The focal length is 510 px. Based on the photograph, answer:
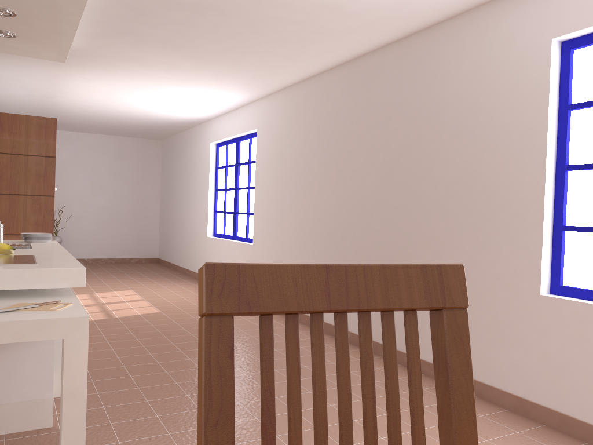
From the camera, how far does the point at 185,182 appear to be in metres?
8.96

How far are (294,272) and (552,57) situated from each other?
2.87 meters

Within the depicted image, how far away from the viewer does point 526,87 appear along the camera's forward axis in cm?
300

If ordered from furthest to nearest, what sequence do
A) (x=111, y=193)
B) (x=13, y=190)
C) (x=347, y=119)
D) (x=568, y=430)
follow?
(x=111, y=193), (x=13, y=190), (x=347, y=119), (x=568, y=430)

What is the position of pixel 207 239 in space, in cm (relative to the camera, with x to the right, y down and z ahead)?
(-136, 25, 787)

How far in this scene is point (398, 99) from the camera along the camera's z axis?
4002 mm

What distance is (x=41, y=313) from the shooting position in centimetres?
221

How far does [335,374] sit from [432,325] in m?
3.08

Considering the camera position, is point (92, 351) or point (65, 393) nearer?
point (65, 393)

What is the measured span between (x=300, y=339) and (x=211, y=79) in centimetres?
285

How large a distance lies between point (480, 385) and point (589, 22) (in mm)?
2168

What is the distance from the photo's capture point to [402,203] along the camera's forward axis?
393 cm

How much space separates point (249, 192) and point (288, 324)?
6.26 m

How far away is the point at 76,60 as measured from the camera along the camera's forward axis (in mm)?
4905

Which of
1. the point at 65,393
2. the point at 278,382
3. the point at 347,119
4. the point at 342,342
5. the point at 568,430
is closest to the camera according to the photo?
the point at 342,342

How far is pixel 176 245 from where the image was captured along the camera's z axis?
938cm

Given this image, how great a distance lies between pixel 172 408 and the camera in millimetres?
2871

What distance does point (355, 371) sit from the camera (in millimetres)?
3677

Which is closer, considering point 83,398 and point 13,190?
point 83,398

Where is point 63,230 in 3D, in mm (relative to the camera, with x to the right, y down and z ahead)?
(-4372, 158, 9657)

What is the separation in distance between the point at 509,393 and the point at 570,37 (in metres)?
2.06

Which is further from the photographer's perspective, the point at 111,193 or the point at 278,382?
the point at 111,193

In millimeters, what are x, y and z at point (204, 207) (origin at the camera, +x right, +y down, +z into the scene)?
(-1449, -232, 8055)
